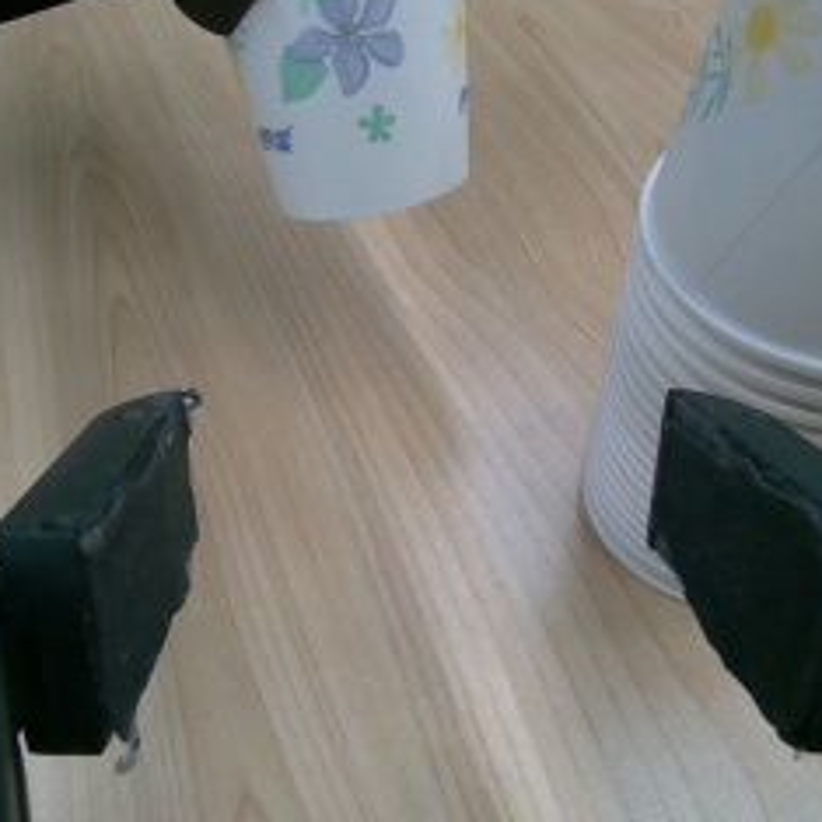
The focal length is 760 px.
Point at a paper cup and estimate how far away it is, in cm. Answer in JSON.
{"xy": [351, 47], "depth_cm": 16.7}
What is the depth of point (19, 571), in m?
0.067
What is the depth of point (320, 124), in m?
0.178
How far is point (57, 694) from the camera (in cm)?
6.9
